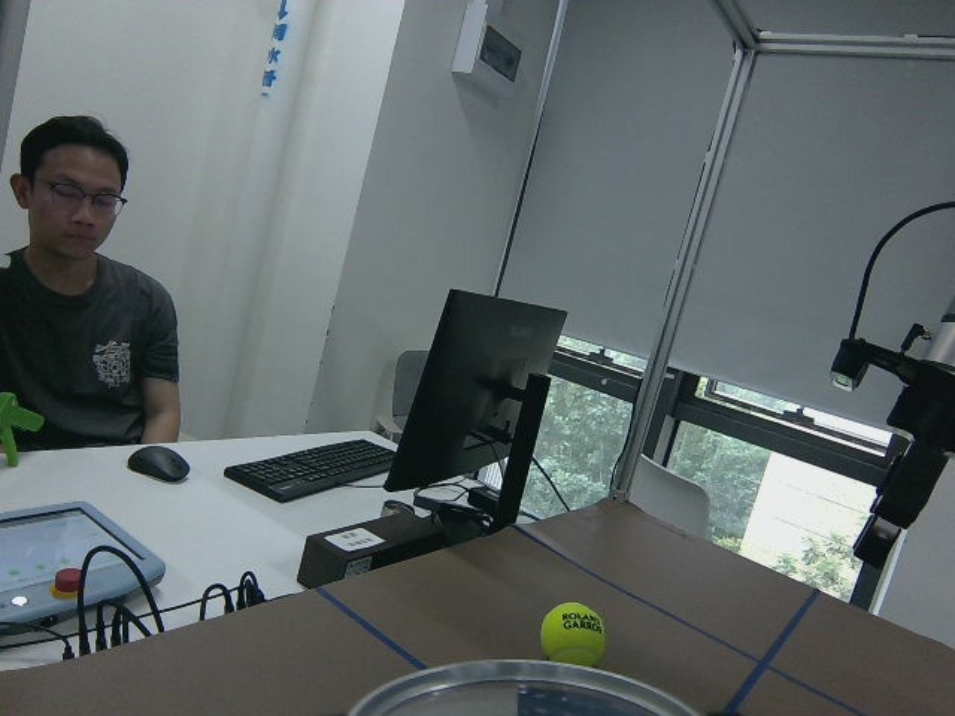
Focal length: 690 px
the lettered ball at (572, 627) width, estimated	6.6 centimeters.
